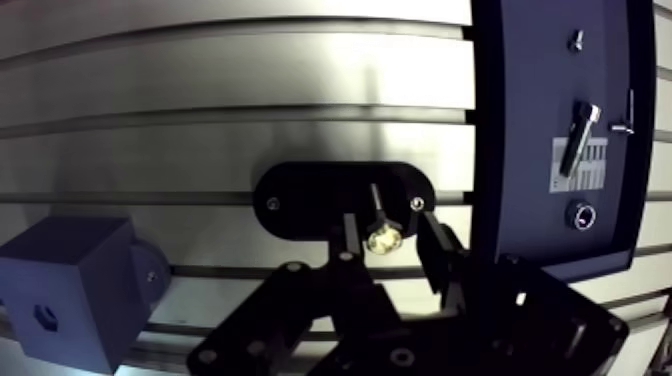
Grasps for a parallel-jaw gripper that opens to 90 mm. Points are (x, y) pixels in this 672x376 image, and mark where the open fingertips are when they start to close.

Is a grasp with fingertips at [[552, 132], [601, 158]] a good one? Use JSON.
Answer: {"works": true}

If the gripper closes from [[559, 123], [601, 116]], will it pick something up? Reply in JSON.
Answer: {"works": true}

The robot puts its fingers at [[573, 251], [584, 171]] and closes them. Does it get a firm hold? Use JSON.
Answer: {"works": false, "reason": "blocked"}

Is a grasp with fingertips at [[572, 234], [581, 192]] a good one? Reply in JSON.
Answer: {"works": true}

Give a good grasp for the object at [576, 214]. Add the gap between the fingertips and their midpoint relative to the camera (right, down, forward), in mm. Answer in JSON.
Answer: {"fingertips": [[549, 204], [602, 220]], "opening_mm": 56, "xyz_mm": [174, 15, 218]}

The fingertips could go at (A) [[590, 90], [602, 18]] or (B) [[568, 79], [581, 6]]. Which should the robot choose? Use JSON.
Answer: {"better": "B", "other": "misses"}

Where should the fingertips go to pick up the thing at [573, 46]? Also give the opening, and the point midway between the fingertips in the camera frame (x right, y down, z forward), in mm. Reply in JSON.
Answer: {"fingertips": [[557, 31], [590, 50]], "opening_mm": 29, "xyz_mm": [158, -94, 188]}

